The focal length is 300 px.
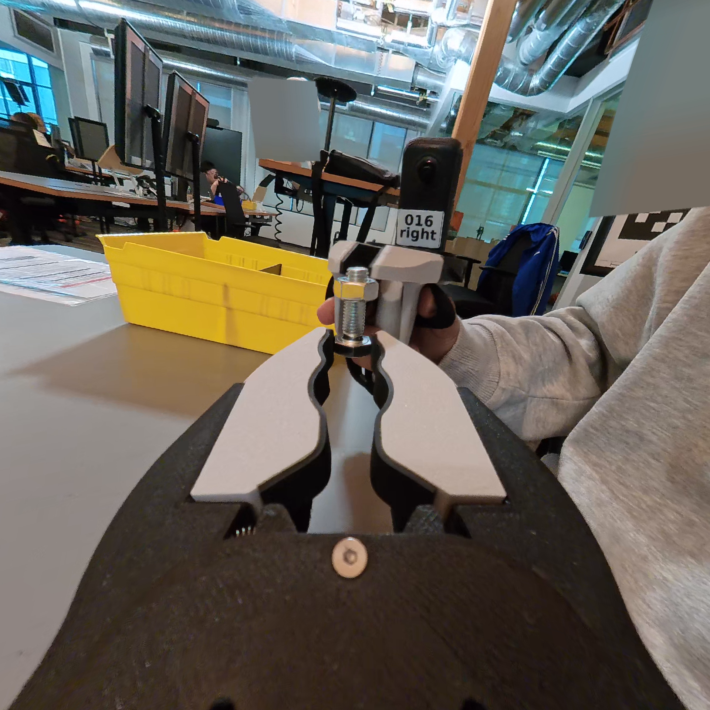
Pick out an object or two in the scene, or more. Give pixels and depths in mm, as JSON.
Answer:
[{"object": "printed sheet", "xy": [50, 273], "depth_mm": 482}, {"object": "silver bolt", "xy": [351, 318], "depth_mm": 129}, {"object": "grey table", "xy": [77, 422], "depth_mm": 220}, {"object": "hex nut", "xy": [355, 288], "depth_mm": 122}, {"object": "yellow bin", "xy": [215, 288], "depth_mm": 337}]

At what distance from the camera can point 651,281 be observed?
10.15 inches

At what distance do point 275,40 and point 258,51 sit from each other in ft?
1.030

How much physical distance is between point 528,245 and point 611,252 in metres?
1.514

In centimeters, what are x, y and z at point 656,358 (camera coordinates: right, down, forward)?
(22.2, 0.2, 21.9)

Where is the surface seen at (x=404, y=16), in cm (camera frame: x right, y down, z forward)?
(56.8, -388.8, 342.5)

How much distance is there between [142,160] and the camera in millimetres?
936

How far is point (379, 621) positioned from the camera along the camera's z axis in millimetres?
43

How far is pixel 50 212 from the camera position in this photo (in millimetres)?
2047

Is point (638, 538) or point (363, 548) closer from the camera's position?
point (363, 548)

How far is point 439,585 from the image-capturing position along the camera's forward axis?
4.7 cm

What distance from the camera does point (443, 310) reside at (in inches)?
8.19

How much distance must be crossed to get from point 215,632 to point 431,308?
190mm

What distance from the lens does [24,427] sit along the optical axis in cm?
20.7

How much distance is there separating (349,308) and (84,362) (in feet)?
1.008

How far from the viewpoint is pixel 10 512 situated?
0.158 metres

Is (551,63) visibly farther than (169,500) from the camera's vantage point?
Yes

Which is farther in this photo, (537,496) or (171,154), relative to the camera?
(171,154)
